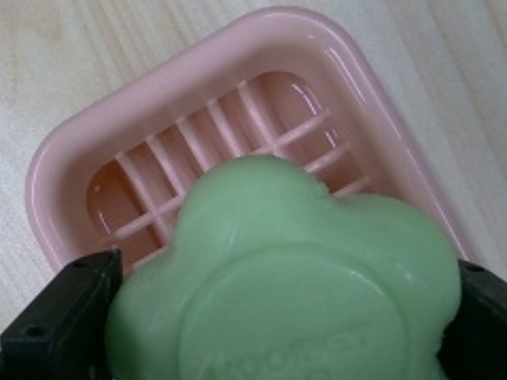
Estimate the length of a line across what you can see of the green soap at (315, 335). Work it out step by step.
Real size ≈ 5.4 cm
Opposite edges: (110, 315), (437, 347)
Apparent size = √((437 − 110)² + (347 − 315)²) = 329 px
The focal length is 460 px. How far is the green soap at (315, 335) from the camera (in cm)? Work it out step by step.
Depth = focal length × real size / apparent size = 460 × 5.4 / 329 = 7.6 cm
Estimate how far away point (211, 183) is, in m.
0.075
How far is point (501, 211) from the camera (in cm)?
13.4
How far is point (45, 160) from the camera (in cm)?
10.3
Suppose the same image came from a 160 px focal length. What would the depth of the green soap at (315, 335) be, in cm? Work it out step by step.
Depth = focal length × real size / apparent size = 160 × 5.4 / 329 = 2.6 cm
